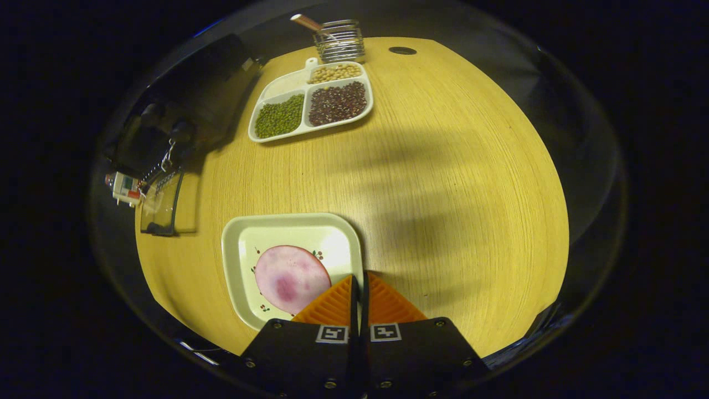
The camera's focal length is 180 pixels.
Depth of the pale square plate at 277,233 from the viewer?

6 inches

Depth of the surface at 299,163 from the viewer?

7 inches

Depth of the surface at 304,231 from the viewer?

6 inches

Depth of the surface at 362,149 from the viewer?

7 inches

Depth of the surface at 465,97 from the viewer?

6 inches

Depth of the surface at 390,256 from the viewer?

6 inches

